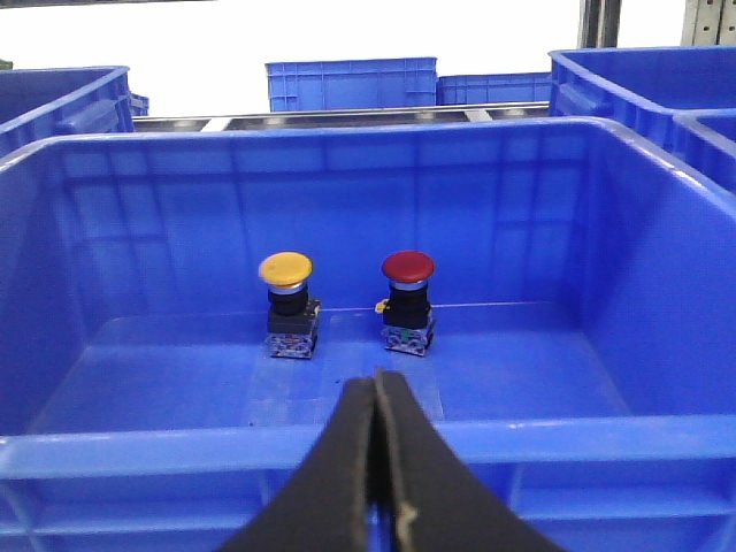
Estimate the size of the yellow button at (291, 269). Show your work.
Actual size: about 3.7 cm
Opposite edges: (259, 269), (312, 269)
Size in the image = 312 - 259 = 53 px
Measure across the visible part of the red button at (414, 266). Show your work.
Actual size: about 3.6 cm
Opposite edges: (382, 266), (434, 266)
Size in the image = 434 - 382 = 52 px
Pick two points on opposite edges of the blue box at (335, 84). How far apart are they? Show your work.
Actual size: about 34.8 cm
Opposite edges: (268, 87), (434, 81)
Size in the image = sqrt((434 - 268)^2 + (87 - 81)^2) = 166 px
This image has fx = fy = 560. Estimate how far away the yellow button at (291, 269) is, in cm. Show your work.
Depth = focal length * actual size / size in the image = 560 * 3.7 / 53 = 39.1 cm
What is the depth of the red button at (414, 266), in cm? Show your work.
Depth = focal length * actual size / size in the image = 560 * 3.6 / 52 = 38.8 cm
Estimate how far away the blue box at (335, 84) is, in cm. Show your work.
Depth = focal length * actual size / size in the image = 560 * 34.8 / 166 = 117.4 cm
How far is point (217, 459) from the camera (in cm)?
14.7
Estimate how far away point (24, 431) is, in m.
0.362
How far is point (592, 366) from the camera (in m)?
0.400
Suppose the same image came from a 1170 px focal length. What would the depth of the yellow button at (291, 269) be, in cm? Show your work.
Depth = focal length * actual size / size in the image = 1170 * 3.7 / 53 = 81.7 cm
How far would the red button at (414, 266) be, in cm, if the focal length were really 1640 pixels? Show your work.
Depth = focal length * actual size / size in the image = 1640 * 3.6 / 52 = 113.5 cm
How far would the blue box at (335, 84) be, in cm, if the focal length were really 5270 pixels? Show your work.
Depth = focal length * actual size / size in the image = 5270 * 34.8 / 166 = 1104.8 cm
